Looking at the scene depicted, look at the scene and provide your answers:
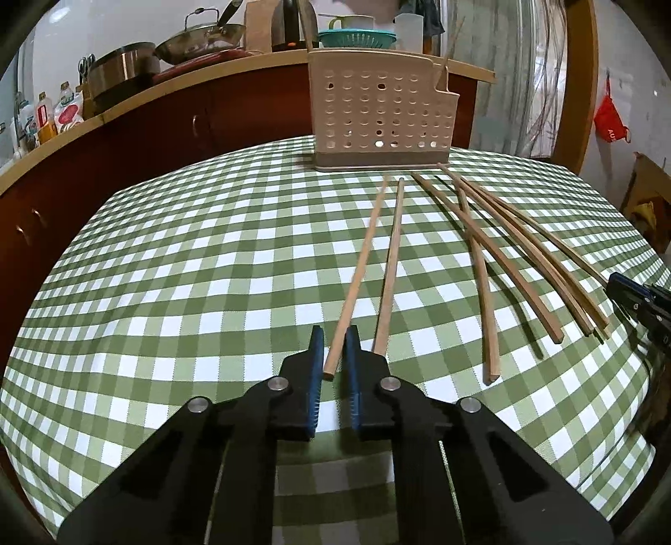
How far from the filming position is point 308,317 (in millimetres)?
140

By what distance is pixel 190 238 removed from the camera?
201mm

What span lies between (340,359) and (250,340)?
0.048m

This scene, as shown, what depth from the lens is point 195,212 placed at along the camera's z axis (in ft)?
0.768

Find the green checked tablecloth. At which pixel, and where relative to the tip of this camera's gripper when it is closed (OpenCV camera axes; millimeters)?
(189, 260), offset (-114, -43, 49)

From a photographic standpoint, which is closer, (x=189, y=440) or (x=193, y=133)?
(x=189, y=440)

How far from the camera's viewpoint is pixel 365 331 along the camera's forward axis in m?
0.132

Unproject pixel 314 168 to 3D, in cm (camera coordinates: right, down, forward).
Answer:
(-2.5, -12.4, 29.8)

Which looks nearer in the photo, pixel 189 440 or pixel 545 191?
pixel 189 440

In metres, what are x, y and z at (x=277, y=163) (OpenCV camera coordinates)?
(-0.076, -0.143, 0.319)

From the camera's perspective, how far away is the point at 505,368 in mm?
110

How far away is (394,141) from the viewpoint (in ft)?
0.890

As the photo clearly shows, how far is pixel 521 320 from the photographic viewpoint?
0.426 ft

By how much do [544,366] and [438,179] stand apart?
235 mm

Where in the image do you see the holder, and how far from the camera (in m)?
(378, 122), 0.254 m

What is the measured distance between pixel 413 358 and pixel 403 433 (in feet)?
0.226

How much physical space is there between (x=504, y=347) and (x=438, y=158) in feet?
0.868

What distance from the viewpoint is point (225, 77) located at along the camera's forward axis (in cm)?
45.1

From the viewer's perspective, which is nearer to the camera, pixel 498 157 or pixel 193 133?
pixel 498 157

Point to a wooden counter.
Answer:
(126, 105)
